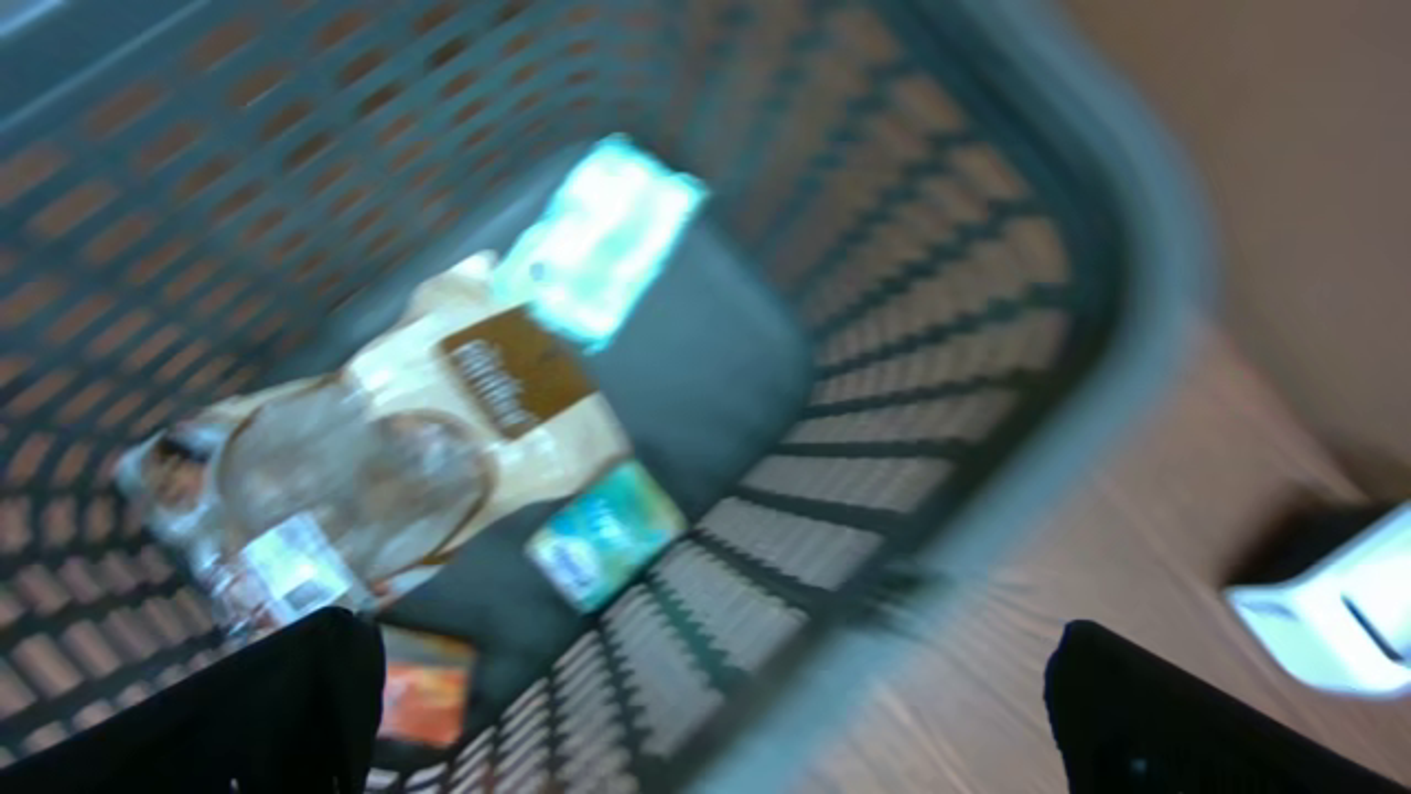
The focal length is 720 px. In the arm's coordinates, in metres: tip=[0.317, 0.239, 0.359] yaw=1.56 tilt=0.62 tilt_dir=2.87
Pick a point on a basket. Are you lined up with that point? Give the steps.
Basket: at (885, 360)
Where the gripper would land if lowered straight down: (604, 537)
Gap right in the image: about 0.139 m
Gap up in the image: about 0.094 m
Image right, in the arm's axes = (cos(yaw), sin(yaw)) = (cos(1.56), sin(1.56)) = (0.011, 1.000)
Image up, in the arm's axes = (-sin(yaw), cos(yaw)) = (-1.000, 0.011)
Move = gap right * image right + gap up * image up = 0.139 * (0.011, 1.000) + 0.094 * (-1.000, 0.011) = (-0.092, 0.140) m
New position = tip + move = (0.317, 0.239) + (-0.092, 0.140) = (0.225, 0.379) m
Distance to move = sqrt((-0.092)^2 + 0.140^2) = 0.168 m
Lined up (within 0.02 m)? 0.168 >= 0.02, so no
